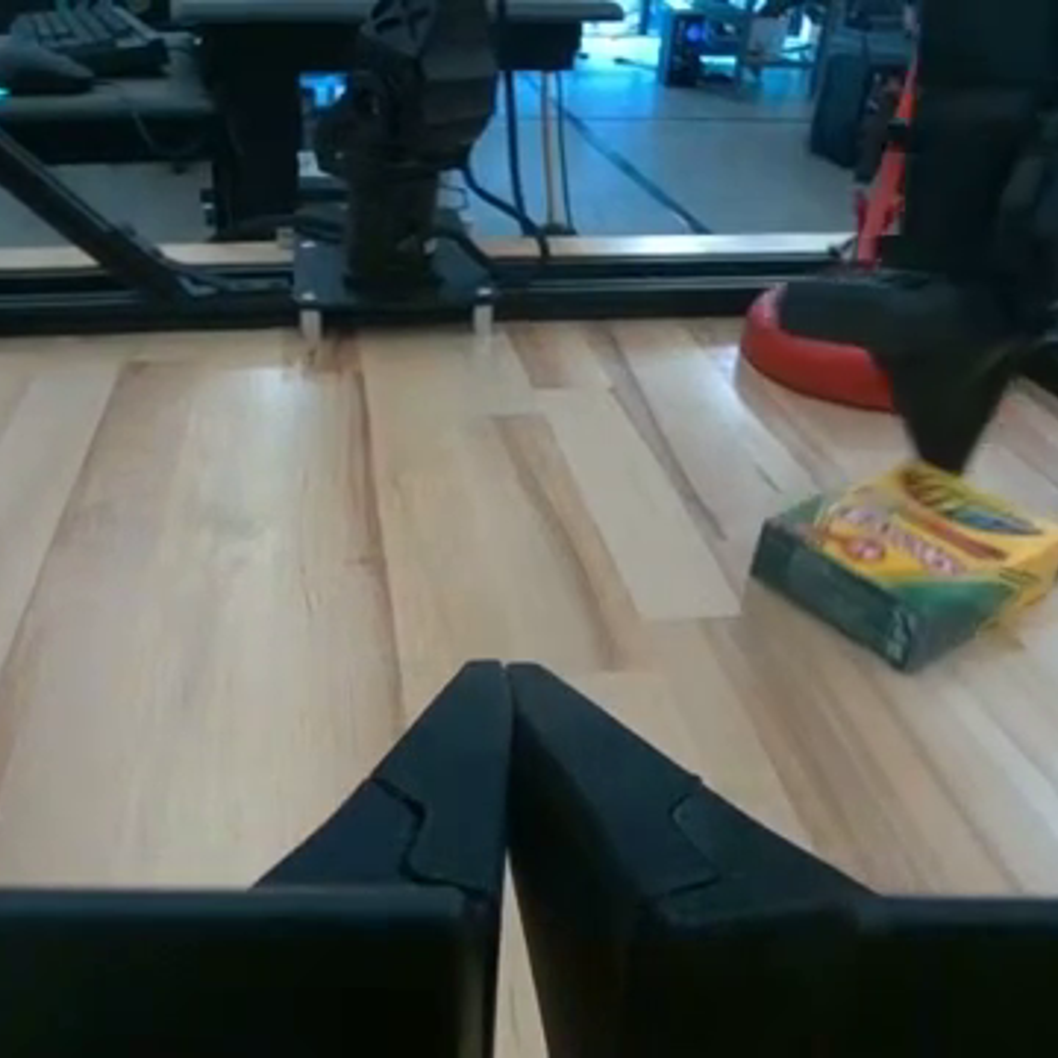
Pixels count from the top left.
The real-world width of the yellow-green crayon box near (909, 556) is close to 8.8 centimeters.
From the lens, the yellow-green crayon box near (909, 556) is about 34.5 centimeters away.
